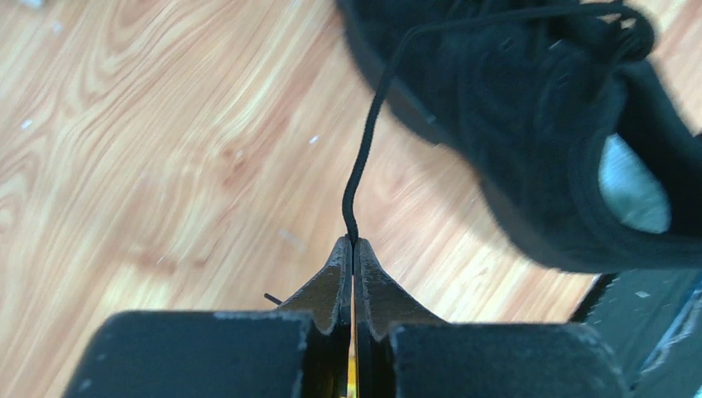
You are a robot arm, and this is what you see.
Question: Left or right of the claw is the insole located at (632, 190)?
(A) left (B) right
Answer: B

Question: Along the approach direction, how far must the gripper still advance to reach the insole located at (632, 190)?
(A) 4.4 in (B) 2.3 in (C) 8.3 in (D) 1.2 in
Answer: B

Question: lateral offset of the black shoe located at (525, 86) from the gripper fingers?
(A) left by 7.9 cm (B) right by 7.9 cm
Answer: B

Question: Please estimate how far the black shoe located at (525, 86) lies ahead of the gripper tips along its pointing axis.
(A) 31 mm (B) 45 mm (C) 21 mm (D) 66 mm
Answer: D

